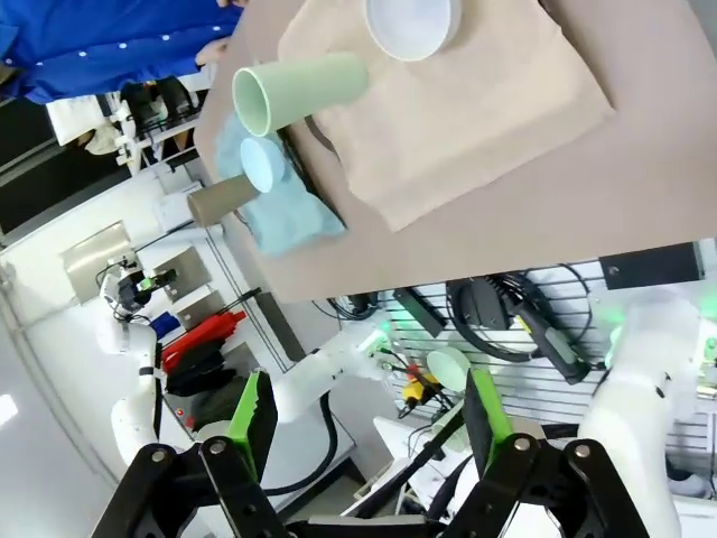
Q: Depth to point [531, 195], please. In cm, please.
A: It's roughly 41.8cm from the lens.
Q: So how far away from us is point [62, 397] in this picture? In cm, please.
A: Looks like 316.6cm.
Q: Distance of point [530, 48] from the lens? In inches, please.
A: Around 12.4in.
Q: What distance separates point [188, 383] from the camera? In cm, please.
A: 393.7cm or so.
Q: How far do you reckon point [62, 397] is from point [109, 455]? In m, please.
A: About 0.786m apart.
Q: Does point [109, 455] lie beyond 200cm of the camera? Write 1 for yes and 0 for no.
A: 1
